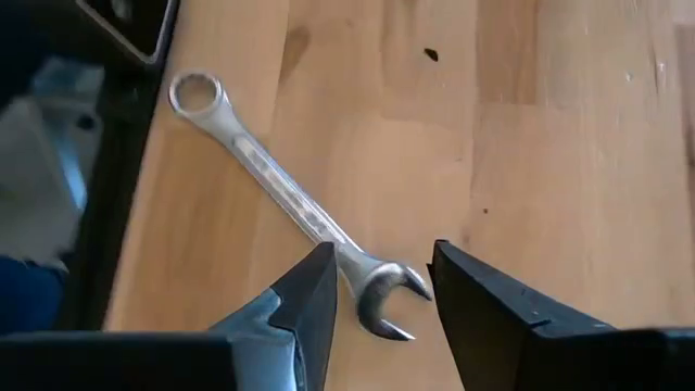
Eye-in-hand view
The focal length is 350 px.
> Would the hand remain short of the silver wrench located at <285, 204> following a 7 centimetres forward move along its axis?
Nope
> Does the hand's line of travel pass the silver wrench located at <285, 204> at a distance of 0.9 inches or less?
Nope
